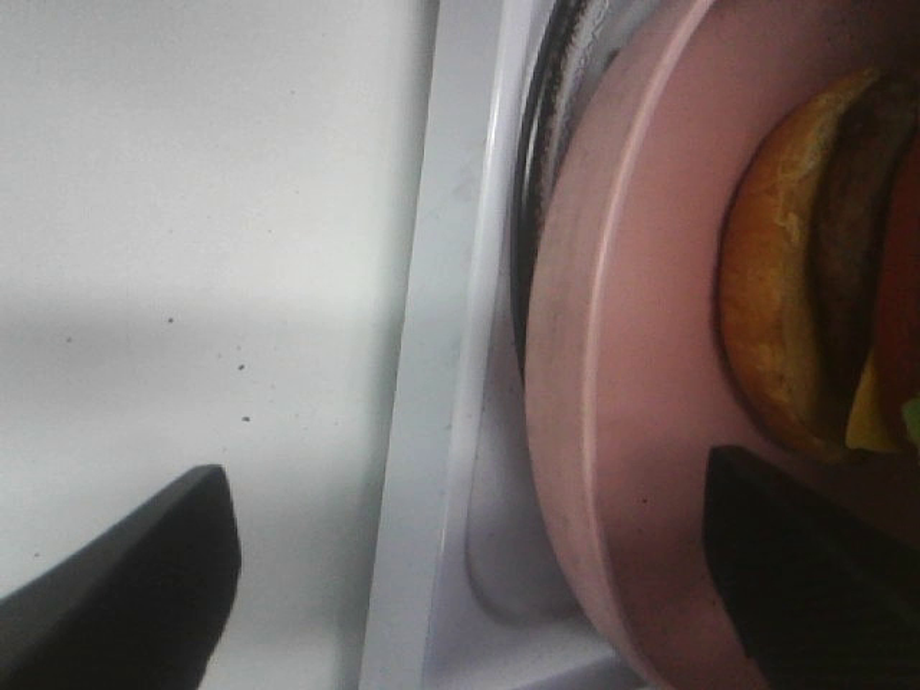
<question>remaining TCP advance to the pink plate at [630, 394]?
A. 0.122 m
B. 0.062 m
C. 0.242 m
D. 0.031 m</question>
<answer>B</answer>
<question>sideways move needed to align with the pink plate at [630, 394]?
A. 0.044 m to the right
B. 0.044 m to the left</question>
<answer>A</answer>
